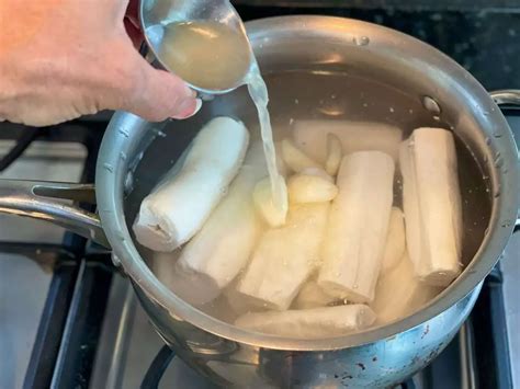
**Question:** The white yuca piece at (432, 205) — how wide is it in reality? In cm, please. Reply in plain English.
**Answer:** Close to 3.0 centimetres.

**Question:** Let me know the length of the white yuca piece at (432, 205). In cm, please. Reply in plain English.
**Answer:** It comes to about 8.5 centimetres.

